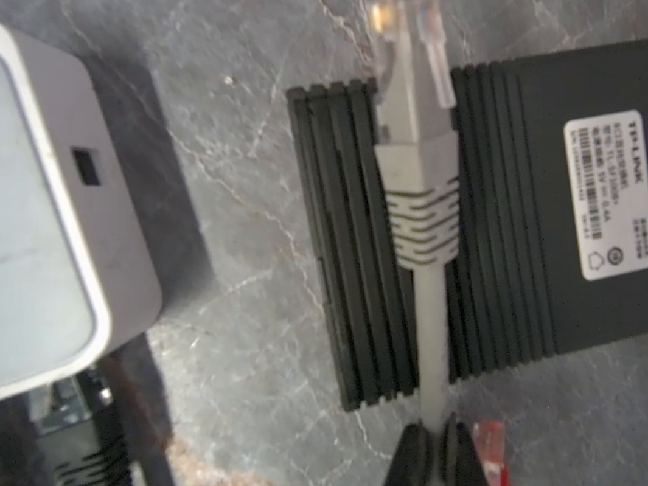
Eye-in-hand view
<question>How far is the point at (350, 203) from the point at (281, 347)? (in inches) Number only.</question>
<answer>2.0</answer>
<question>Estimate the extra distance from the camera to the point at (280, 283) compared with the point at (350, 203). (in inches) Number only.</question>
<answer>1.2</answer>
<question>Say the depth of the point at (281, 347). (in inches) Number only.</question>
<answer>4.9</answer>
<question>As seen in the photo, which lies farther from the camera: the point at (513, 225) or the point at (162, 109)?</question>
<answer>point at (162, 109)</answer>
